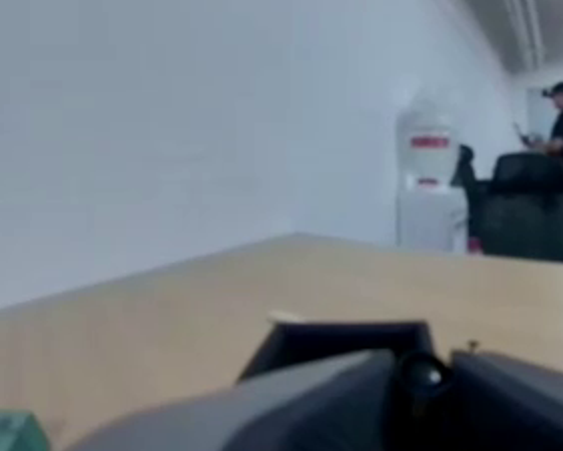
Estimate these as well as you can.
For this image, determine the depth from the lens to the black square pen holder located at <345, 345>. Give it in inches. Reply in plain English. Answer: Along the camera's viewing axis, the black square pen holder located at <345, 345> is 6.7 inches out.
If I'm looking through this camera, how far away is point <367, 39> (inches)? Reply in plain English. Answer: Relative to the camera, point <367, 39> sits at a depth of 44.6 inches.
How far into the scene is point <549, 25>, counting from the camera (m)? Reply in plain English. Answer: From the lens, point <549, 25> is about 2.731 meters away.
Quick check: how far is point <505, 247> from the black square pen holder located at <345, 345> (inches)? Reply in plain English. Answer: Measured point to point, point <505, 247> and the black square pen holder located at <345, 345> are 42.4 inches apart.
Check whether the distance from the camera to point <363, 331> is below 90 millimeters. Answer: no
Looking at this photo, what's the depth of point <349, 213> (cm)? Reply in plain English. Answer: In camera coordinates, point <349, 213> has a depth of 118.3 centimeters.
